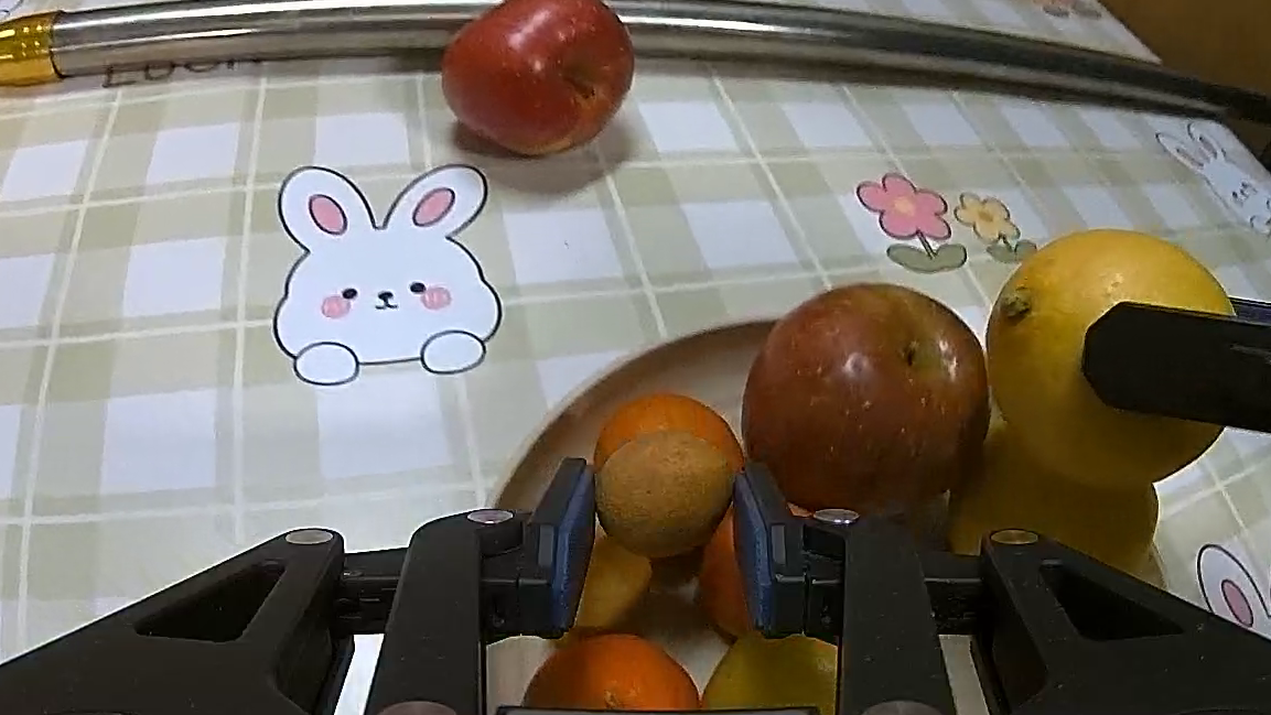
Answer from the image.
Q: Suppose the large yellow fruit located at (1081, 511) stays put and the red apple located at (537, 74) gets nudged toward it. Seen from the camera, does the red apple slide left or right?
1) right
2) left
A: 1)
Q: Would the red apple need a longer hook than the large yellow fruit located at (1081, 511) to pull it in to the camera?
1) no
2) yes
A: 2)
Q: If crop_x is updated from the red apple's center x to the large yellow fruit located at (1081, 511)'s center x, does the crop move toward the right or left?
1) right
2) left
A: 1)
